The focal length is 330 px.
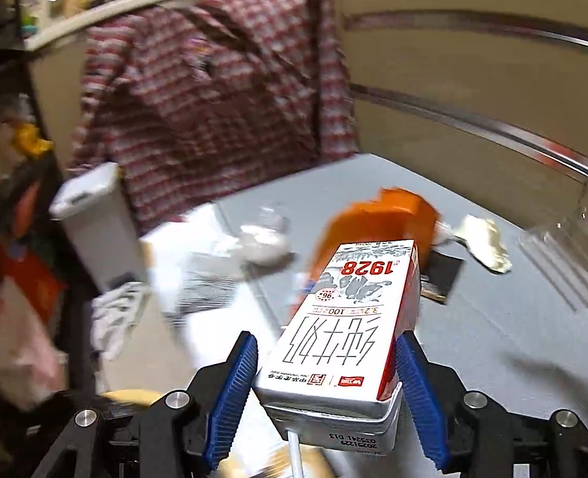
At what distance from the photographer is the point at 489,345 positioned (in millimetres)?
270

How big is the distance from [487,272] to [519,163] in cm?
19.3

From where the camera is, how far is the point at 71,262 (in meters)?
0.888

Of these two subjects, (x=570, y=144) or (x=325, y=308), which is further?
(x=570, y=144)

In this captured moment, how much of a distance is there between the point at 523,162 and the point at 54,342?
1037 mm

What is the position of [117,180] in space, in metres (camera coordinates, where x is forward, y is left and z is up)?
(0.822, 0.505, 0.168)

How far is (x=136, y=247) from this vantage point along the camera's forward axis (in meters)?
0.893

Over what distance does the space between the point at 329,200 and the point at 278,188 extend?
0.362 ft

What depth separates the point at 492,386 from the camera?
0.766 feet

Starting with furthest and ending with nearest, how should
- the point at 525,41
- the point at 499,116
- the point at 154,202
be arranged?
1. the point at 154,202
2. the point at 499,116
3. the point at 525,41

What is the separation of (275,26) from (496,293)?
75.5 centimetres

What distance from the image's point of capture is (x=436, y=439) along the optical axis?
0.198ft

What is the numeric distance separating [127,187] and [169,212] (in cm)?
17.8

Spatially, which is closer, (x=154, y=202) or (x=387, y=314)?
(x=387, y=314)

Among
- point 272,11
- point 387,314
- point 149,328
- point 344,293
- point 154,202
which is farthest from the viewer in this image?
point 154,202

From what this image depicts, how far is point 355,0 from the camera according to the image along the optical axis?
57.8 centimetres

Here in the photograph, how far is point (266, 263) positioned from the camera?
415mm

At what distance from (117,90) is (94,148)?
0.186m

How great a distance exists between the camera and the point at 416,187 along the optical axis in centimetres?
55.3

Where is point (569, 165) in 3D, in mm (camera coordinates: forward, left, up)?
(316, -369, 108)

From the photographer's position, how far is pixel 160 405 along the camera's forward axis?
7.2 centimetres

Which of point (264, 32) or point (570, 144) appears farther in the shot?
point (264, 32)

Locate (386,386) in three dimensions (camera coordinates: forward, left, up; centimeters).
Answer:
(9.6, -3.0, -4.9)
